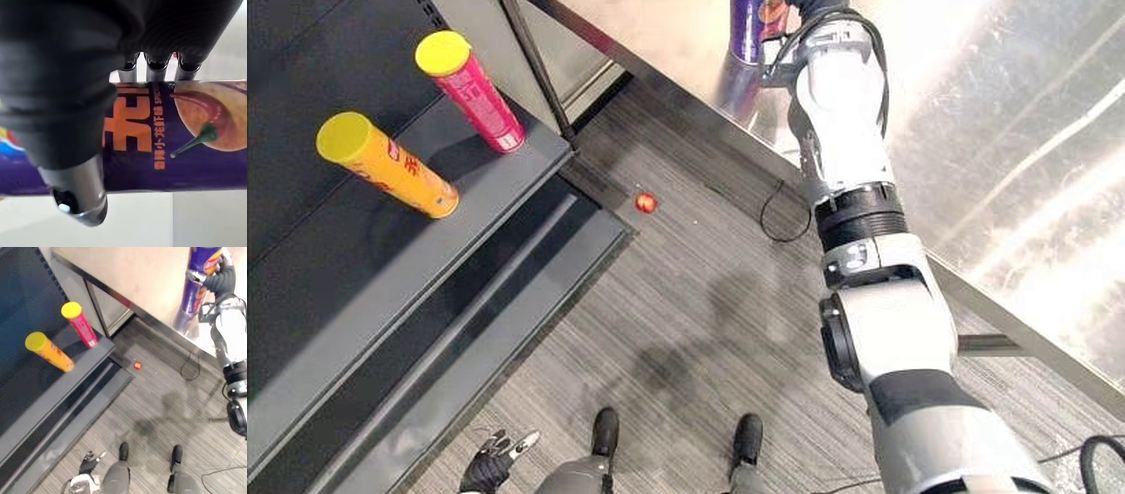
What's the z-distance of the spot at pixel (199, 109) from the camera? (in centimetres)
about 8.9 centimeters
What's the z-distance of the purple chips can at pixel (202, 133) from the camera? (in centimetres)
about 8.4 centimeters
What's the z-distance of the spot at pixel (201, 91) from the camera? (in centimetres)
about 9.5 centimeters
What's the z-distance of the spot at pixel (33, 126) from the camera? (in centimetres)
about 5.0 centimeters
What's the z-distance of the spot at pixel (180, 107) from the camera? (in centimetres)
about 9.0 centimeters
